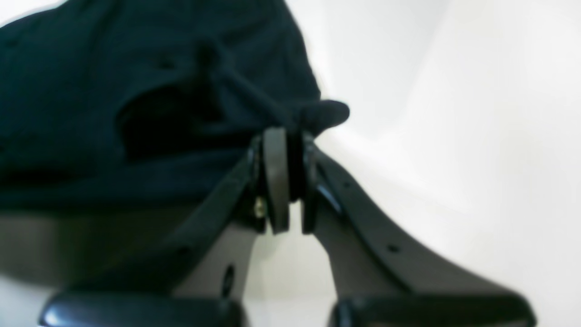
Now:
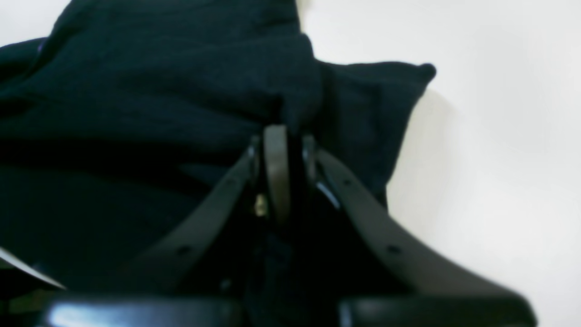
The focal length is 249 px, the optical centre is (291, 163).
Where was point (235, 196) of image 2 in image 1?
on the gripper
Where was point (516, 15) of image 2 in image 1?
[338, 159]
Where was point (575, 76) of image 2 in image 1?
[374, 196]
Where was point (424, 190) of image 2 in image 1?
[295, 281]
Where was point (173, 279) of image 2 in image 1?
on the gripper
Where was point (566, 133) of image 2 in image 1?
hidden
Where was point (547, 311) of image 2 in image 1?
out of view
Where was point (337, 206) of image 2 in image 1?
on the gripper
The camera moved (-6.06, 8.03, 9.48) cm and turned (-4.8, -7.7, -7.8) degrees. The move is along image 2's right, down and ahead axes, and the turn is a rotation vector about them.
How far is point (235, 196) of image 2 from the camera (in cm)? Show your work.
Match in image 1: it moves with the camera, so can't triangulate
Depth ≈ 7.8 cm
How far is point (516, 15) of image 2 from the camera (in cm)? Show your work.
Match in image 1: (338, 159)
Lens distortion: small
With the camera's turn undone = (338, 159) rotated by (4.8, 7.7, 7.8) degrees = (376, 147)
Disparity in x = 376 - 516 = -140 px
Pixels from centre = 376 - 291 = 85 px
Depth = (focal length · move right - pixels from centre · move ahead) / disparity = (249 · (-6.06) - 85 · 9.48) / (-140) = (-1508.94 - 805.8) / (-140) = -2314.74 / (-140) = 16.5 cm
